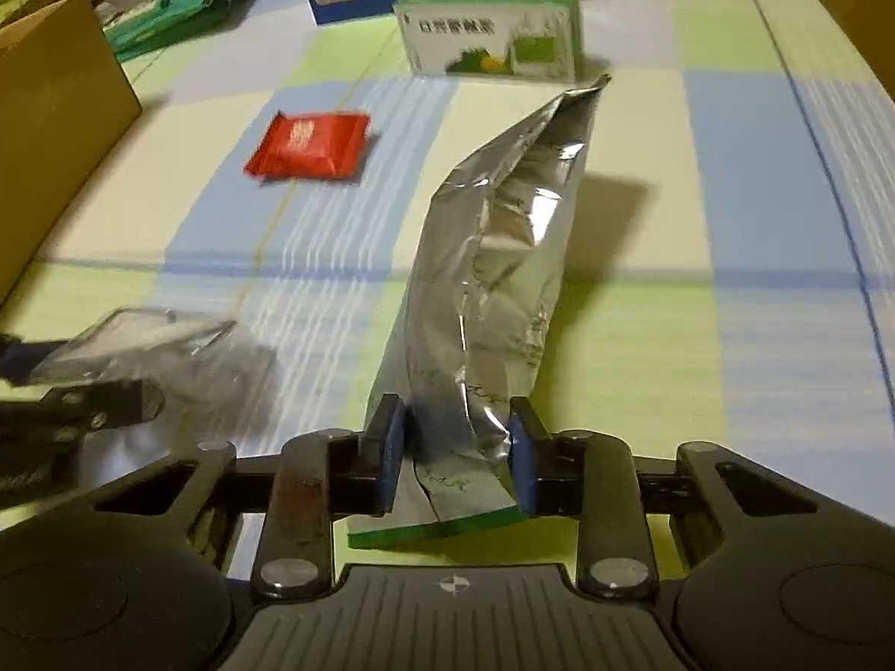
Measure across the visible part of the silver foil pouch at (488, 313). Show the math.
True size ≈ 3.8 cm
Endpoints: (403, 298), (548, 325)
Size in the image = √((548 - 403)² + (325 - 298)²) = 147 px
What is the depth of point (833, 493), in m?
0.149
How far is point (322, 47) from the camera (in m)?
0.409
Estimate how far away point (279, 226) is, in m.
0.283
